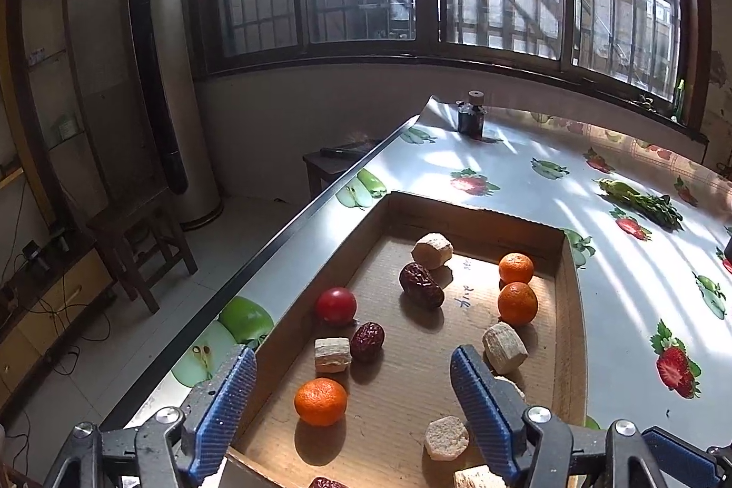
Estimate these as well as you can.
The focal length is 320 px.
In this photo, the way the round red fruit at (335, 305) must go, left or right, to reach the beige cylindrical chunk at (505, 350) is right.
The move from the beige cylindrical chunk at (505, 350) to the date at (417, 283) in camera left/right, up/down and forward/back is 2.0 inches to the left, 1.7 inches up and 2.3 inches forward.
